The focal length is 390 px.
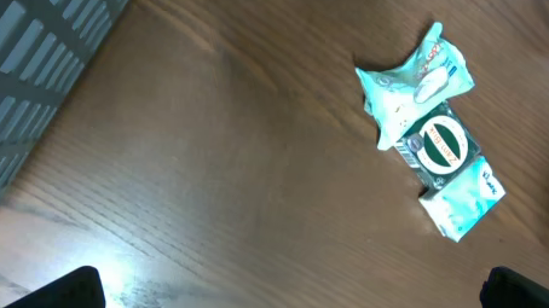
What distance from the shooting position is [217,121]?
35.1 centimetres

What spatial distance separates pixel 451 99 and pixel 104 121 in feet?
1.093

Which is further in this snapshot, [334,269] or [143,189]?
[334,269]

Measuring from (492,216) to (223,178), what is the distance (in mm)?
288

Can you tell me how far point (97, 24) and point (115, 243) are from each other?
0.577ft

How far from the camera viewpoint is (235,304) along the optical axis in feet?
1.166

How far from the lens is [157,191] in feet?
1.121

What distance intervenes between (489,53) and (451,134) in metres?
0.112

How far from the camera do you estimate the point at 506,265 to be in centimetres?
41.3

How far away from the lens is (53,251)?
326 millimetres

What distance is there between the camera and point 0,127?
0.757ft

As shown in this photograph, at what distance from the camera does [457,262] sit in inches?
15.78

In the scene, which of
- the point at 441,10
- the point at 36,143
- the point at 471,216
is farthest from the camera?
the point at 441,10

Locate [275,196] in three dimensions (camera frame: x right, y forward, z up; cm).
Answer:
(0.1, 36.2, -3.9)

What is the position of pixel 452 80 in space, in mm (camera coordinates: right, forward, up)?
(166, 357, 68)

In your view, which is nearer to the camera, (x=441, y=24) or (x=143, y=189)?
(x=143, y=189)

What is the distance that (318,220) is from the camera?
1.216 ft

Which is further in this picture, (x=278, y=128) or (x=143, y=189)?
(x=278, y=128)

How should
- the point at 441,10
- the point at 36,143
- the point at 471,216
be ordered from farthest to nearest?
the point at 441,10 → the point at 471,216 → the point at 36,143

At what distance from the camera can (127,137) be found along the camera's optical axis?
1.104 feet

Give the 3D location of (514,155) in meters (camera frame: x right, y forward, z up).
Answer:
(0.261, 0.414, -0.001)

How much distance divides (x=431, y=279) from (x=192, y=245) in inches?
9.49

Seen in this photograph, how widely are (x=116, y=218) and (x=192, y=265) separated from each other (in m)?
0.076
